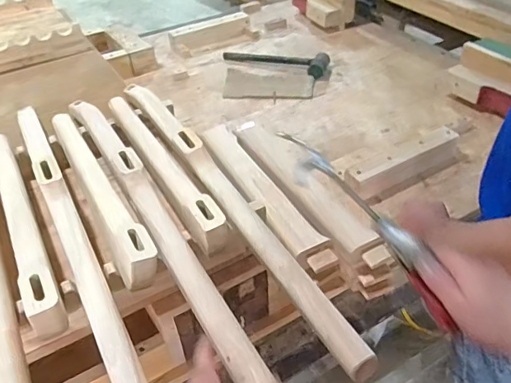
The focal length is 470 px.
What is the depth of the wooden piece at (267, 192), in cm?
77.2
